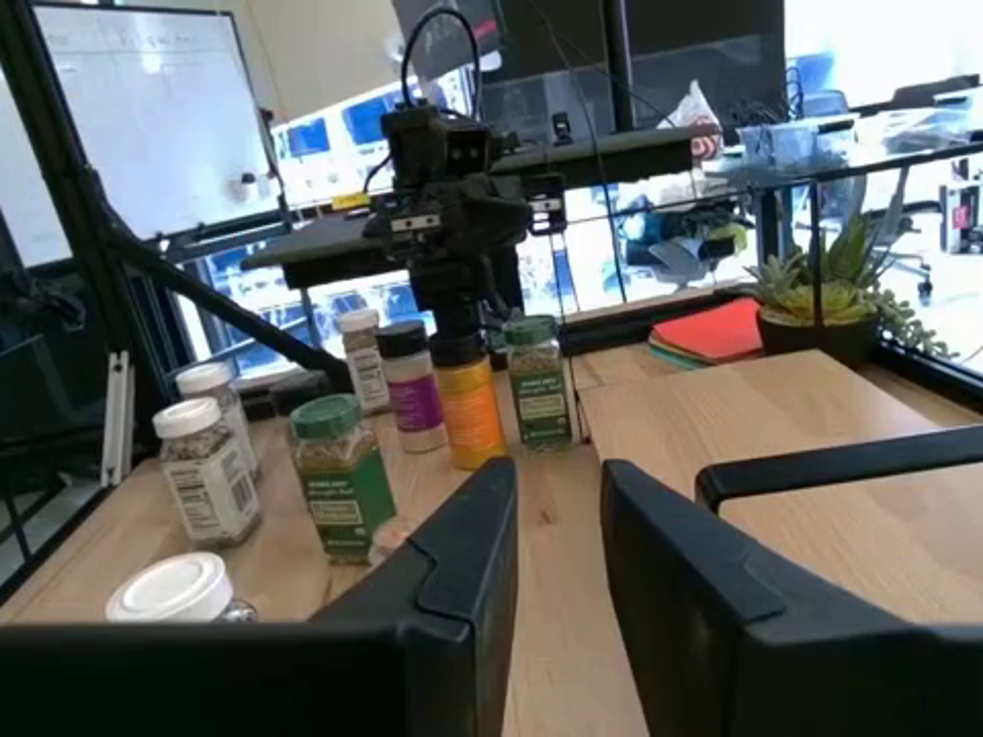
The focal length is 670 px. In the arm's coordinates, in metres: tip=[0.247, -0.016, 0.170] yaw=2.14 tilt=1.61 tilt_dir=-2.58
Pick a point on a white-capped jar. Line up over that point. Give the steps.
White-capped jar: at (207, 473)
Going straight down, the gripper lands: below the picture
Offset right in the picture ≈ -0.243 m
Offset up in the picture ≈ 0.334 m
Picture right, in the arm's axes = (cos(yaw), sin(yaw)) = (cos(2.14), sin(2.14)) = (-0.539, 0.842)
Picture up, in the arm's axes = (-sin(yaw), cos(yaw)) = (-0.842, -0.539)
Move = offset right · picture right + offset up · picture up = -0.243 · (-0.539, 0.842) + 0.334 · (-0.842, -0.539) = (-0.150, -0.385) m
Target = tip + move = (0.247, -0.016) + (-0.150, -0.385) = (0.097, -0.401) m
Length of the move = √((-0.150)² + (-0.385)²) = 0.413 m
Lined up already (within 0.02 m)? 0.413 ≥ 0.02, so no
